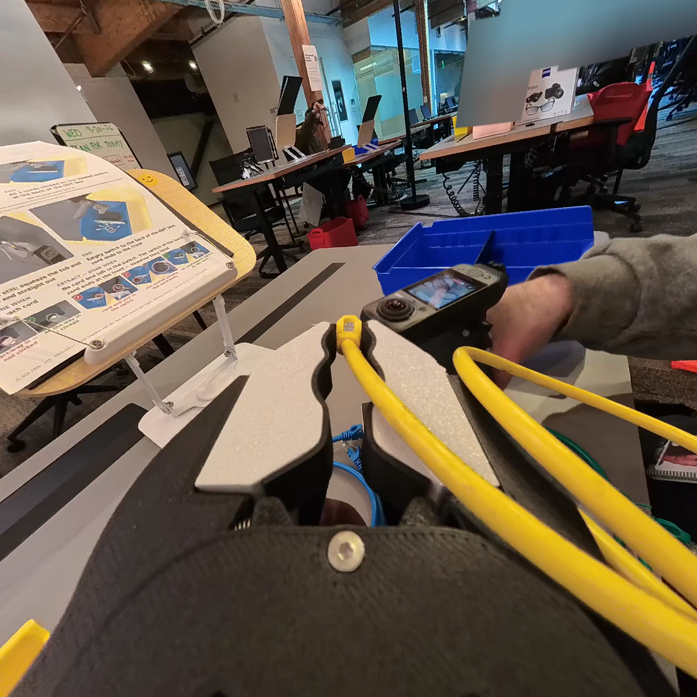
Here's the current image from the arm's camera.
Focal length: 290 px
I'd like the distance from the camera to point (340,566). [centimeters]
5.1 centimeters.
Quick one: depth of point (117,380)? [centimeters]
203.2 centimeters.
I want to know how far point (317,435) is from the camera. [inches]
2.9 inches.
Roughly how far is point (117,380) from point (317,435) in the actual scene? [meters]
2.536 meters.
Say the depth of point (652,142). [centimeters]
172.8 centimeters.
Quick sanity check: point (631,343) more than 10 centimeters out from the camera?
Yes.
